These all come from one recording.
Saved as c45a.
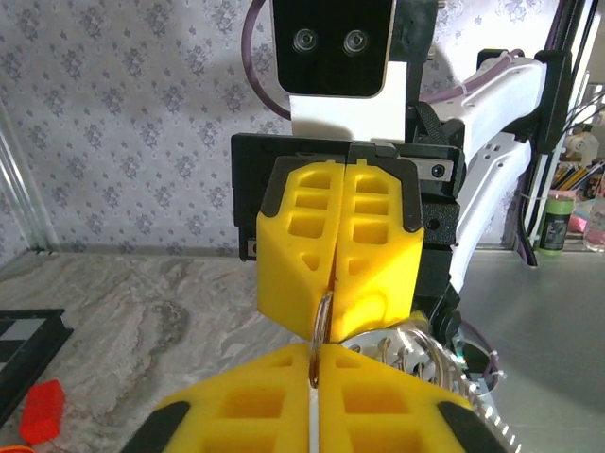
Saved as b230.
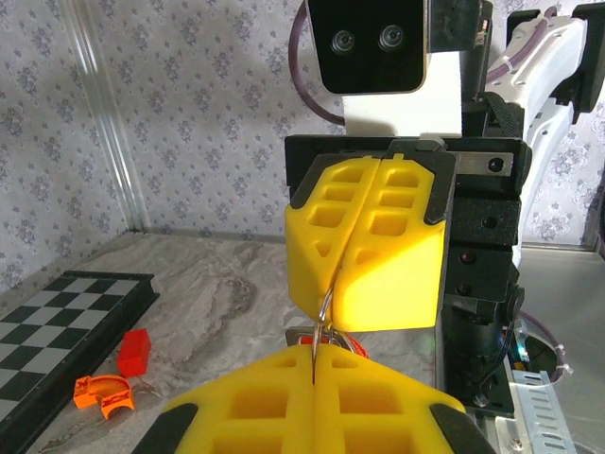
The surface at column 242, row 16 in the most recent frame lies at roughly 27.2 inches from the camera.
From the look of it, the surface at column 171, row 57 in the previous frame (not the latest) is 25.4 inches from the camera.
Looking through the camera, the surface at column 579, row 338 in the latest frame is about 19.3 inches away.
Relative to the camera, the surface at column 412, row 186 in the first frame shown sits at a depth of 4.9 inches.
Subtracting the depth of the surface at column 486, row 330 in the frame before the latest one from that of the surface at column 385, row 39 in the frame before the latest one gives -16.1 inches.
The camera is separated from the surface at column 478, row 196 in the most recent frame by 6.1 inches.
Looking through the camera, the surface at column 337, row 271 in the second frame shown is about 3.9 inches away.
